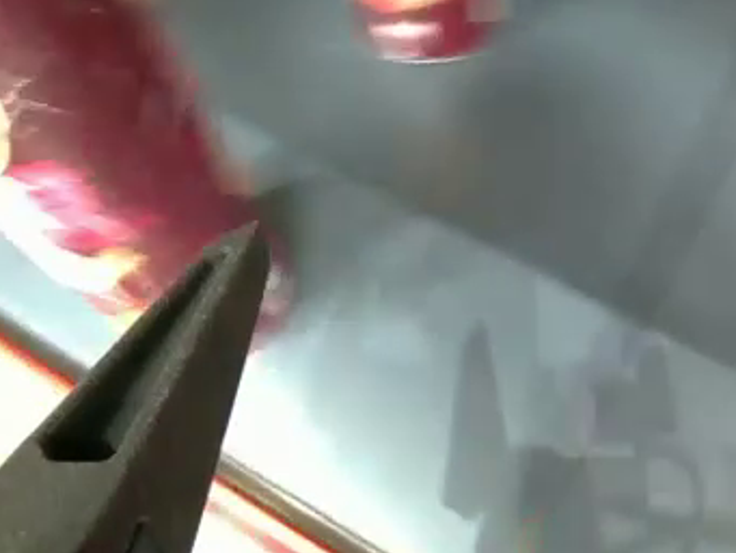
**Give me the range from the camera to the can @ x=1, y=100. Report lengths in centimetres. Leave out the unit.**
16.9

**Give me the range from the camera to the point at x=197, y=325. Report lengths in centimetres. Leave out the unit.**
10.0

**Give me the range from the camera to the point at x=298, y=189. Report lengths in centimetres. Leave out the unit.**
33.0

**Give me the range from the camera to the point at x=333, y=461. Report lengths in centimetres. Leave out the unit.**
27.7

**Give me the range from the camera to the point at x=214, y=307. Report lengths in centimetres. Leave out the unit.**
10.5

